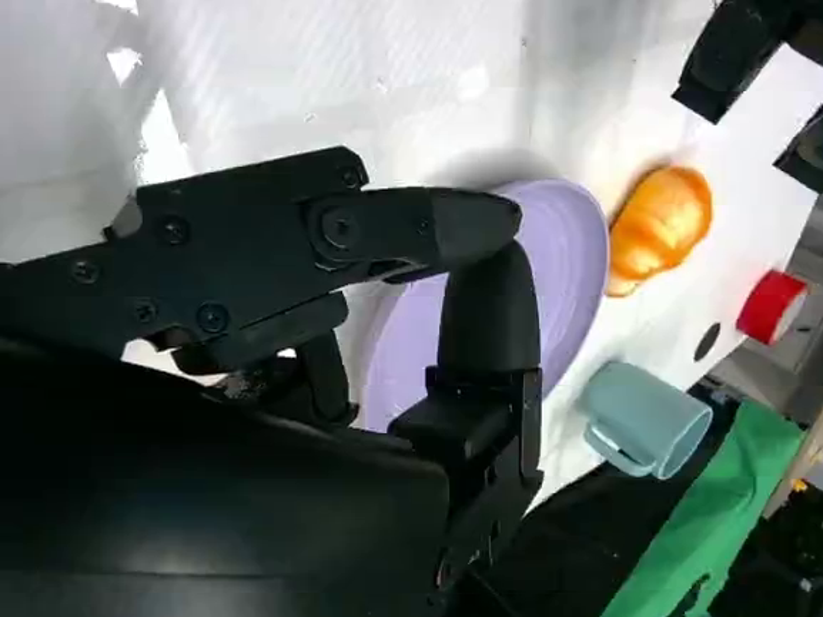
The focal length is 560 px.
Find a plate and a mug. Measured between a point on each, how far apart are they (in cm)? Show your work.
Plate: at (565, 284), depth ≈ 37.7 cm
Mug: at (646, 419), depth ≈ 47.7 cm
Gap across the image ≈ 13.7 cm
Depth gap = 47.7 − 37.7 = 10.0 cm
Total distance = √(gap across the image² + depth gap²) = √(13.7² + 10.0²) = 17.0 cm
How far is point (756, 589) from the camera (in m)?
2.063
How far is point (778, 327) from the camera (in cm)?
71.6
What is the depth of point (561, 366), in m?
0.407
